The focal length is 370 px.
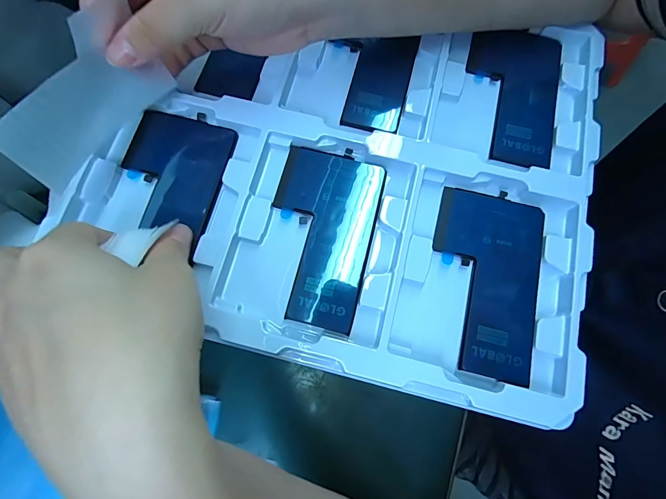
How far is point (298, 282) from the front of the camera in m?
0.218

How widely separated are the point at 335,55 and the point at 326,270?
0.523 ft

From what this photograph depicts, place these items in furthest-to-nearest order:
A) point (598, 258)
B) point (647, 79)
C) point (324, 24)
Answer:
point (647, 79)
point (598, 258)
point (324, 24)

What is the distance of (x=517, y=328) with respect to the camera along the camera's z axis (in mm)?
213

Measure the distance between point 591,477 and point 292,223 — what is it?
20.9 centimetres

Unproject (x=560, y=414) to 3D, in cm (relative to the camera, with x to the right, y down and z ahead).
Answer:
(12.0, 8.7, 19.4)

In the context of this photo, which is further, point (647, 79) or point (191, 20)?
point (647, 79)

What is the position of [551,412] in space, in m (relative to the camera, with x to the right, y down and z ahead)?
(0.116, 0.086, 0.195)

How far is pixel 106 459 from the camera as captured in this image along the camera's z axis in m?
0.108

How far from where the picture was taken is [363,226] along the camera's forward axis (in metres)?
0.228

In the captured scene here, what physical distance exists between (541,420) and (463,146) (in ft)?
0.546

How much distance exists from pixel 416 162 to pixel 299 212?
80 mm

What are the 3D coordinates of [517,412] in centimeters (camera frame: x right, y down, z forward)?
(9.8, 8.7, 19.6)

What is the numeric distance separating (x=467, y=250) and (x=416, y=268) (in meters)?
0.034

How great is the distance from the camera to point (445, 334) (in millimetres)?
217

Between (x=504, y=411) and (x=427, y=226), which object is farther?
(x=427, y=226)

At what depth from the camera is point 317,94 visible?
0.260m

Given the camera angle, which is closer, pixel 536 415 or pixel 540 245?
pixel 536 415

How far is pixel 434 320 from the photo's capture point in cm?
22.0

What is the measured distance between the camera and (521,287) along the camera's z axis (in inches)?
8.63

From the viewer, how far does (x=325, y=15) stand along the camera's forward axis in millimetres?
204

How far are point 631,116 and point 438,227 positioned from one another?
1.187 feet

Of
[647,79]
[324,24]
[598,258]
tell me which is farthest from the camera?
[647,79]
